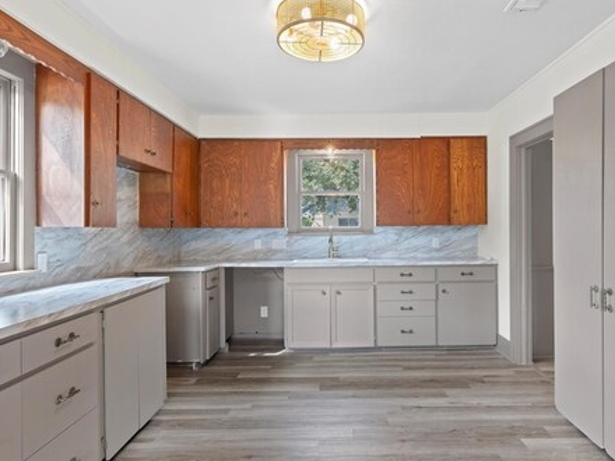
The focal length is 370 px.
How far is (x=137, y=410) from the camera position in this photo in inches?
95.5

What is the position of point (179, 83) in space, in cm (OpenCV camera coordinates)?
(-110, -129, 339)

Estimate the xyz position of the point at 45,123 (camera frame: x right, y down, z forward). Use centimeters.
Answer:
(-162, -67, 251)

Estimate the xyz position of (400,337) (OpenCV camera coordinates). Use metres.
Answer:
(0.98, 1.11, 3.82)

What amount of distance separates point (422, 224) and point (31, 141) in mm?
3406

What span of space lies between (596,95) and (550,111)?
0.92 metres

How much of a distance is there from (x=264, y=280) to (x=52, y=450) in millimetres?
2824

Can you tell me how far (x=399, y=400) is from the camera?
2.75 m

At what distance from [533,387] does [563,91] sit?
7.40ft

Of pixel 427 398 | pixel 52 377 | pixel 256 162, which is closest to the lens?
pixel 52 377

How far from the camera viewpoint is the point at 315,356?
380cm

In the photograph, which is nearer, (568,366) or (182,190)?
(568,366)

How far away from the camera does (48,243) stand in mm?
2585

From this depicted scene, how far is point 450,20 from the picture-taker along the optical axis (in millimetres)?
2192

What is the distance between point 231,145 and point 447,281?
2.78m

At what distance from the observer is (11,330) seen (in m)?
1.52

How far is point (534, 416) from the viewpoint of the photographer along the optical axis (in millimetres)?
2405

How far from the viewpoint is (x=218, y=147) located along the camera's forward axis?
14.1 feet

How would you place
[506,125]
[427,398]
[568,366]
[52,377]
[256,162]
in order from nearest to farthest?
[52,377]
[568,366]
[427,398]
[506,125]
[256,162]

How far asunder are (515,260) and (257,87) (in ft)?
9.42

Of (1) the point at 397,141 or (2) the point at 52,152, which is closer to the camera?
(2) the point at 52,152

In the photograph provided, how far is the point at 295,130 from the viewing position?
4.23 metres
